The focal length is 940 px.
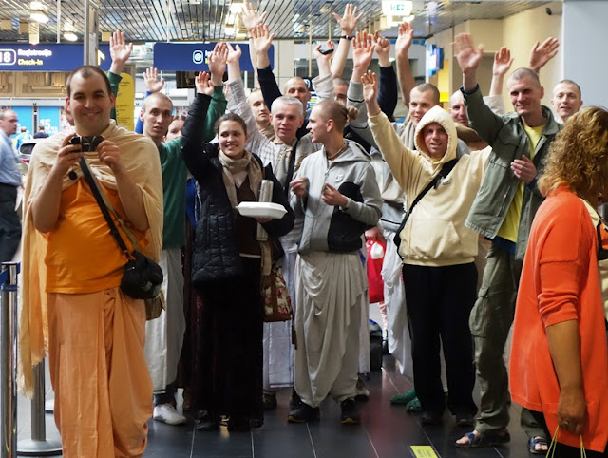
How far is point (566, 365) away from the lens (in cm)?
263

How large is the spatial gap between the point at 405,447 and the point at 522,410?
683 millimetres

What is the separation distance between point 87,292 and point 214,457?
141 centimetres

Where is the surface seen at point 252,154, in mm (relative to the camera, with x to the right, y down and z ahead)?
(-304, -438, 5488)

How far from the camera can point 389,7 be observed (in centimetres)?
1364

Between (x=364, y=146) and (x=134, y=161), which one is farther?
(x=364, y=146)

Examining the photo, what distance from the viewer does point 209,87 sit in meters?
5.60

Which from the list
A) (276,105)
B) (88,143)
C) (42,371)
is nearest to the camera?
(88,143)

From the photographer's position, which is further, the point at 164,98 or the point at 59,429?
the point at 164,98

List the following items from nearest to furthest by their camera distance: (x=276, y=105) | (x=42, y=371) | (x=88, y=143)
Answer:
(x=88, y=143) → (x=42, y=371) → (x=276, y=105)

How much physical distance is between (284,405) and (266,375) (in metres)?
0.22

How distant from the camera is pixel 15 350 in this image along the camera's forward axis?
13.5ft

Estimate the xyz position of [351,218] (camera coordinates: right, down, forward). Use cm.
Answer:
(28, -6, 552)

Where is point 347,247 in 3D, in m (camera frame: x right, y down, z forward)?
(0.25, 0.11, 5.52)

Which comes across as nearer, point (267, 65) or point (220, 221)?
point (220, 221)

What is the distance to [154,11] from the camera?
17422 millimetres

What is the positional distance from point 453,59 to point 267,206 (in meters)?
15.1

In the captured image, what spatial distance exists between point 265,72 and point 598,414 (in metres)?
4.20

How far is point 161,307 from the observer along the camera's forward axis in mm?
4297

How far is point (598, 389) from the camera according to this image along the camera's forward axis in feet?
8.73

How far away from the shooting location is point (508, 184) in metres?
4.96

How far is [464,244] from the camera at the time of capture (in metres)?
5.28

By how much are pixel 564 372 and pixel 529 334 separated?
0.20 m
